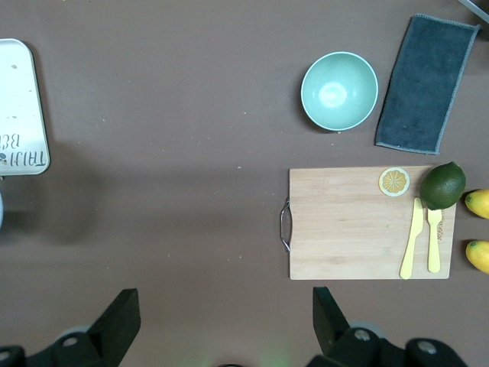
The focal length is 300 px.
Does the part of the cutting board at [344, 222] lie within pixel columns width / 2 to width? yes
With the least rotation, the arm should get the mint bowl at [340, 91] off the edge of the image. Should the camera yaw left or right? left
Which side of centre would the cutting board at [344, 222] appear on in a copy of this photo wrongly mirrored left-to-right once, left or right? left
